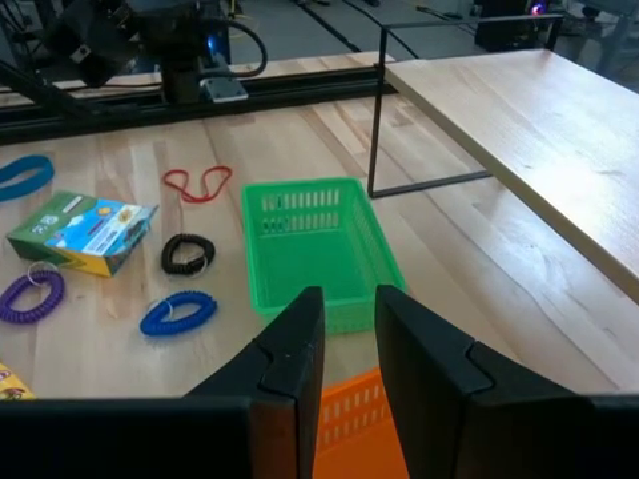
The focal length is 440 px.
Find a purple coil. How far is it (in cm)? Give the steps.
Pixel: (48, 278)
Endpoints: (8, 321), (57, 272)
Apparent size = sqrt((57 - 8)**2 + (321 - 272)**2) = 69 px
Real size ~ 5.4 cm
Depth = focal length * real size / apparent size = 440 * 5.4 / 69 = 34.4 cm
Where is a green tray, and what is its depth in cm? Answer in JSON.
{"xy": [314, 237], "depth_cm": 43.5}
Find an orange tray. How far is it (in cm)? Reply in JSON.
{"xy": [360, 453], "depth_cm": 27.8}
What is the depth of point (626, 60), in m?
2.938
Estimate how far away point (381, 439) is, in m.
0.285
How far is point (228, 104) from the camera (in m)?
0.620
